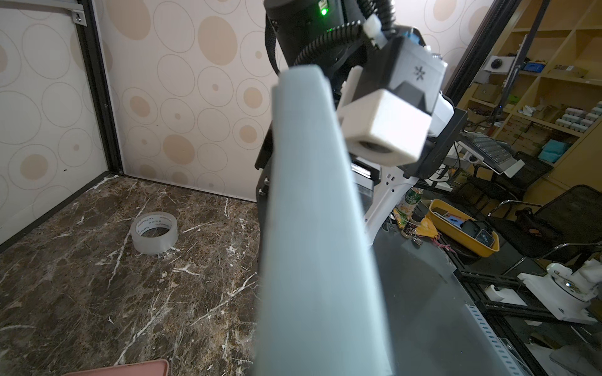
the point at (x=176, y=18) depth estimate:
54.5cm
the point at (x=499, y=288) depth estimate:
75.1cm
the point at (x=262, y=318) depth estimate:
4.5cm
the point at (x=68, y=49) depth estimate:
52.2cm
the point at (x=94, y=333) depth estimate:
36.9cm
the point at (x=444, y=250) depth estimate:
84.5cm
